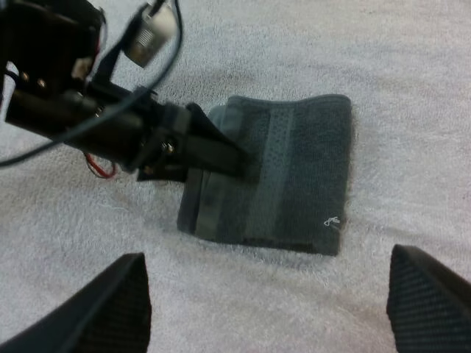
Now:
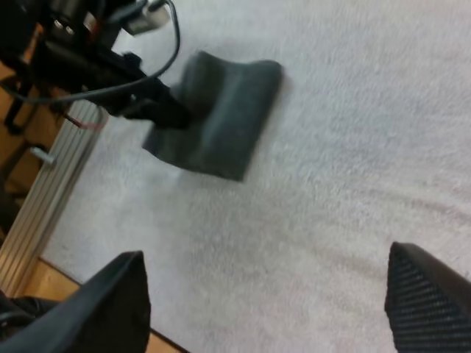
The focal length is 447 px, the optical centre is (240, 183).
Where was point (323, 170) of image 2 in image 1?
hidden
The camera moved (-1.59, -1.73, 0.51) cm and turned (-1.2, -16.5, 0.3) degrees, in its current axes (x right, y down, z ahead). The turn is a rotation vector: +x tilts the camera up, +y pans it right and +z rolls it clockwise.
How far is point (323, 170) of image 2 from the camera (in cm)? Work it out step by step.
Match in image 1: hidden, so can't triangulate
Depth ≈ 46.3 cm
